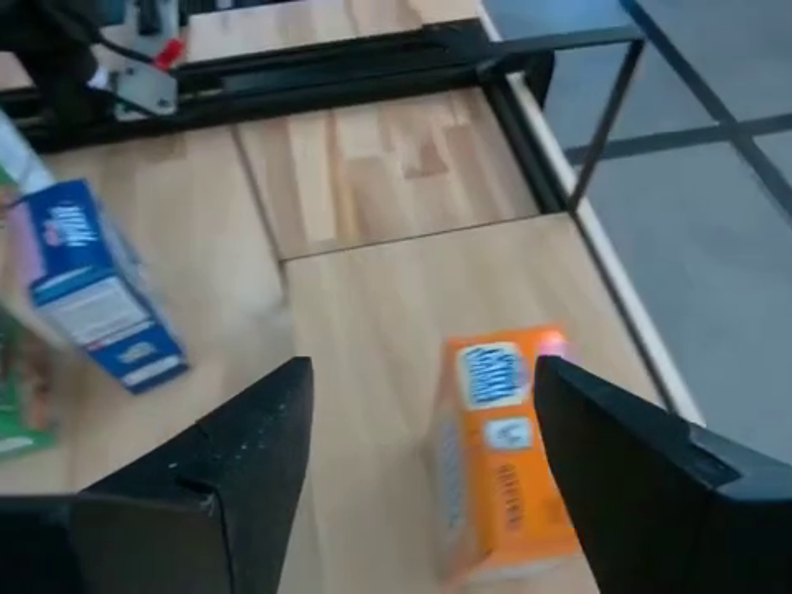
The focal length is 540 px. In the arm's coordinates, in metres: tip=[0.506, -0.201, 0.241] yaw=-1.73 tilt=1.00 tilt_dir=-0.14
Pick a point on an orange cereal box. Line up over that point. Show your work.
Orange cereal box: pixel (502, 446)
Going straight down, the gripper lands at: (420, 563)
Offset right in the image ≈ 0.022 m
Offset up in the image ≈ 0.010 m
Image right, in the arm's axes = (cos(yaw), sin(yaw)) = (cos(-1.73), sin(-1.73)) = (-0.159, -0.987)
Image up, in the arm's axes = (-sin(yaw), cos(yaw)) = (0.987, -0.159)
Move = offset right · image right + offset up · image up = 0.022 · (-0.159, -0.987) + 0.010 · (0.987, -0.159) = (0.006, -0.023) m
Target = tip + move = (0.506, -0.201) + (0.006, -0.023) = (0.512, -0.224) m
Distance to move = √(0.006² + (-0.023)²) = 0.024 m
Lined up before the move (within 0.02 m)? 0.024 ≥ 0.02, so no
